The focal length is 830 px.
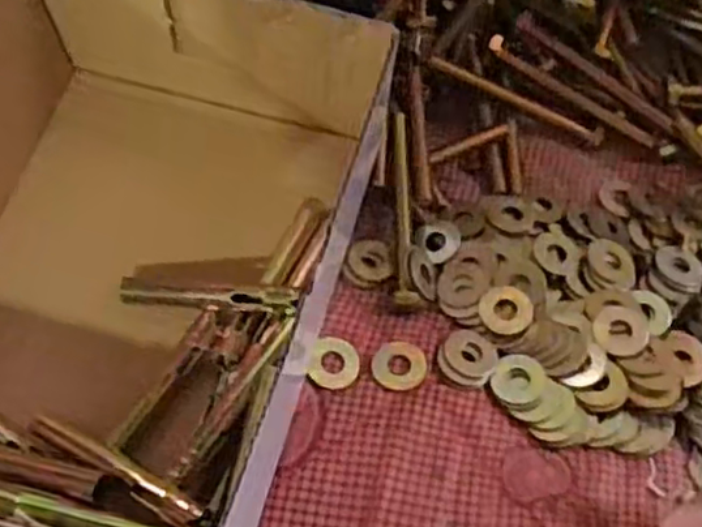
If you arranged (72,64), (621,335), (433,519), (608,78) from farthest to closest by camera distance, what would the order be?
(608,78), (72,64), (621,335), (433,519)

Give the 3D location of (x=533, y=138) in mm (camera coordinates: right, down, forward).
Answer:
(81, -55, 371)

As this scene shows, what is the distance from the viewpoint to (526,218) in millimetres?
336

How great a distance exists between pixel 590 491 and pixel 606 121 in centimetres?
16.8

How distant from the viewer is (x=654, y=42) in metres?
0.397

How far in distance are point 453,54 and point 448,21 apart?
0.015 meters

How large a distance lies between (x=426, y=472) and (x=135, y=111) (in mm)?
186

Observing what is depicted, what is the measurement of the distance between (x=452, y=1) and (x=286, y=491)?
0.741 ft

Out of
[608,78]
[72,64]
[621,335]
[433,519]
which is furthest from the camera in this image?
[608,78]

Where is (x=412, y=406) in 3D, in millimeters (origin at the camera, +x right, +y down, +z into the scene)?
(22, 50, 289)

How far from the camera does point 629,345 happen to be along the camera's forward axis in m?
0.301

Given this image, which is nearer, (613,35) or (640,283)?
(640,283)

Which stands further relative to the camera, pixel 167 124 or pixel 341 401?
pixel 167 124

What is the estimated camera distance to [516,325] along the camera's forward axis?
30.5 centimetres

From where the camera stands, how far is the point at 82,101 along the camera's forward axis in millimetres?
334

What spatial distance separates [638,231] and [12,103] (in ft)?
0.820

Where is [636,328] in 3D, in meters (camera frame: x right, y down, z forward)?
(0.104, 0.024, 0.304)

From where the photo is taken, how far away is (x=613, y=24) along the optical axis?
1.266ft

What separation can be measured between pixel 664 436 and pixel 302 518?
130 mm

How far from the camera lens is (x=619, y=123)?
366 mm

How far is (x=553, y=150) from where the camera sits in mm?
368

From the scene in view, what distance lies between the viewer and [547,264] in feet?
1.062
